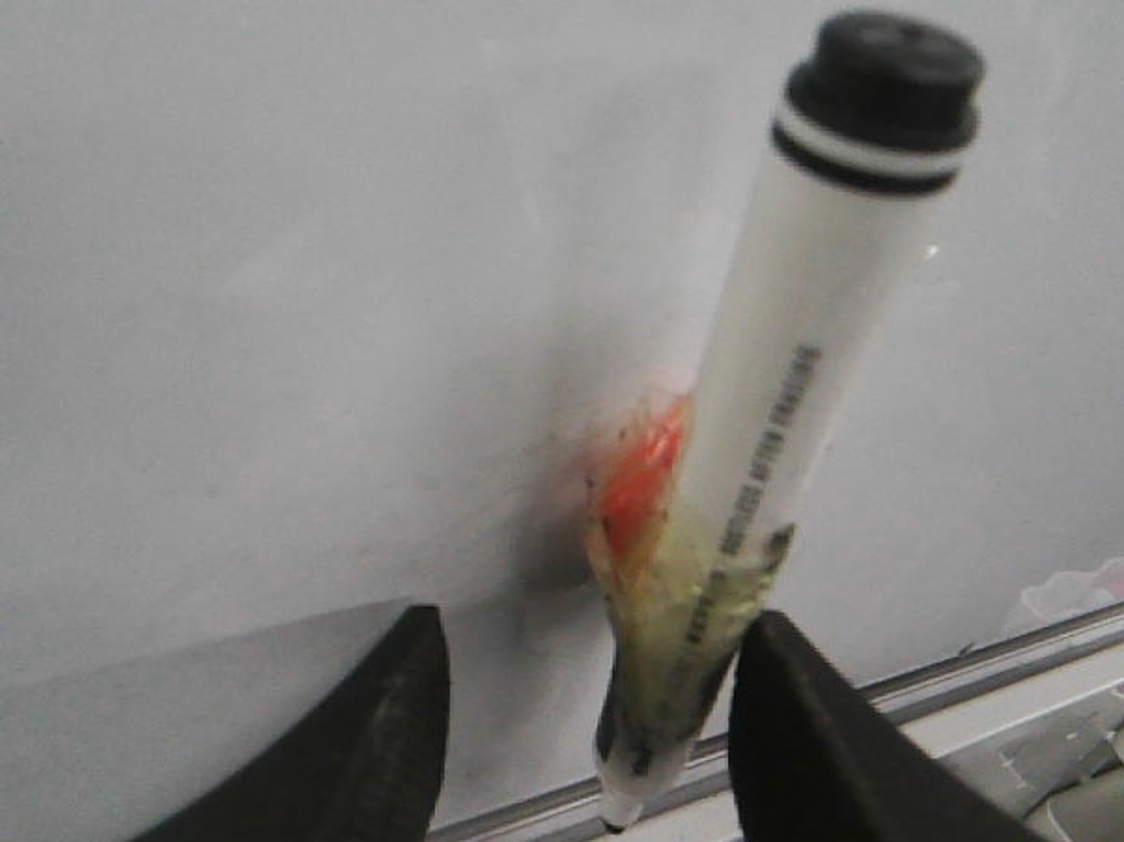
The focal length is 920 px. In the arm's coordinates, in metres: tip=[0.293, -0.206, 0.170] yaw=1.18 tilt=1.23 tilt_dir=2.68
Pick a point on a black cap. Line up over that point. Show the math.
Black cap: pixel (889, 79)
Spot straight below the gripper: (595, 672)
Error right in the image ≈ 0.004 m
Error up in the image ≈ -0.002 m
Image right, in the arm's axes = (cos(yaw), sin(yaw)) = (cos(1.18), sin(1.18)) = (0.381, 0.925)
Image up, in the arm's axes = (-sin(yaw), cos(yaw)) = (-0.925, 0.381)
Move = error right × image right + error up × image up = 0.004 × (0.381, 0.925) + (-0.002) × (-0.925, 0.381) = (0.003, 0.003) m
New position = tip + move = (0.293, -0.206) + (0.003, 0.003) = (0.296, -0.203) m
Length of the move = √(0.003² + 0.003²) = 0.004 m
Already lined up (within 0.02 m)? 0.004 < 0.02, so yes
